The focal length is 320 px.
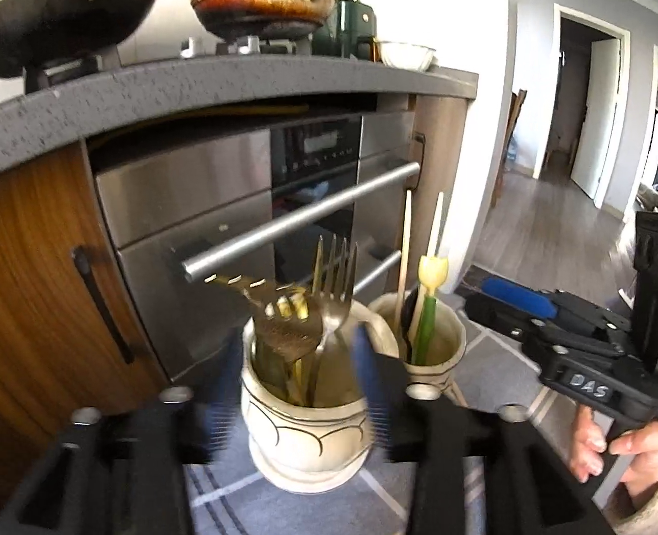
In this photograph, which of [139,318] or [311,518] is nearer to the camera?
[311,518]

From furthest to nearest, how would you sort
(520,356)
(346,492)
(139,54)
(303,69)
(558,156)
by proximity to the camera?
(558,156), (139,54), (520,356), (303,69), (346,492)

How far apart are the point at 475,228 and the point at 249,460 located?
1103mm

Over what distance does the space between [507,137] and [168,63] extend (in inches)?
84.84

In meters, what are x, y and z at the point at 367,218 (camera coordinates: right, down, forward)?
(0.074, -0.093, 0.603)

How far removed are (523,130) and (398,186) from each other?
3114mm

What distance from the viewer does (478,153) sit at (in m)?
0.911

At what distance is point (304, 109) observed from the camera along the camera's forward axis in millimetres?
442

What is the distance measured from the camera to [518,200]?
221.5 cm

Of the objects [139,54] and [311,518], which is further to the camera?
[139,54]

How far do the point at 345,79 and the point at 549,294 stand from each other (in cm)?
33.0

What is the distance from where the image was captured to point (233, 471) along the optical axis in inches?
8.70

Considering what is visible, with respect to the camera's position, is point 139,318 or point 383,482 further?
point 139,318

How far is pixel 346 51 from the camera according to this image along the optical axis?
846 millimetres

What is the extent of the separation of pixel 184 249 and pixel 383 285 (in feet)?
2.002

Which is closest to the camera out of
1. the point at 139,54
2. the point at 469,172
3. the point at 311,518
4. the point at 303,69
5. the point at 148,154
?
the point at 311,518

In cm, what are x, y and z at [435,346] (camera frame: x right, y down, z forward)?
(8.7, 6.4, 24.0)

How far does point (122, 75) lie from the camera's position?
158mm

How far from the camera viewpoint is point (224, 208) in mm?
329

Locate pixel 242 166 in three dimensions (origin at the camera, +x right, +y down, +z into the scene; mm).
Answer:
(-94, -111, 324)

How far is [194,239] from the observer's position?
0.315 metres

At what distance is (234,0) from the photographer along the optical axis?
0.395 meters

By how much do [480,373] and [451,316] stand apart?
0.148m
